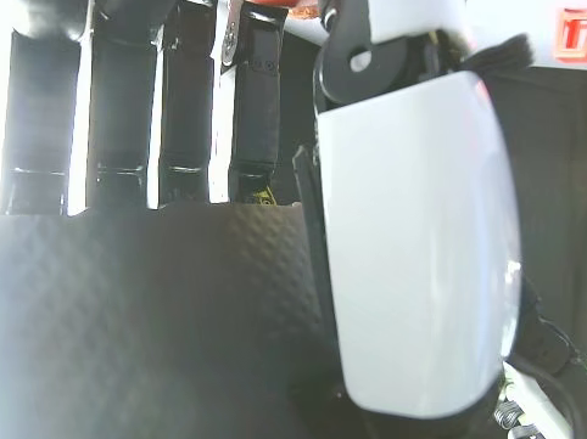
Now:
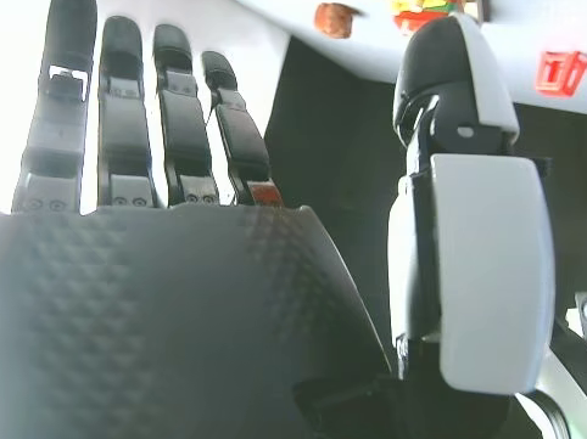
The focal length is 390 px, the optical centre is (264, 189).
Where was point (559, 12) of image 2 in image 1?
out of view
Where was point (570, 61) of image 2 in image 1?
out of view
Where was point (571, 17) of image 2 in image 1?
out of view
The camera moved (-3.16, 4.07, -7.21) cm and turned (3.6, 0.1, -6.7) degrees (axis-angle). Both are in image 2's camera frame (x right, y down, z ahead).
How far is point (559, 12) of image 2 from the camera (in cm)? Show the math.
In image 1: out of view, so can't triangulate
Depth ~ 28.6 cm
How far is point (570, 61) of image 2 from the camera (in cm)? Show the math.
In image 1: out of view, so can't triangulate
Depth ~ 34.5 cm
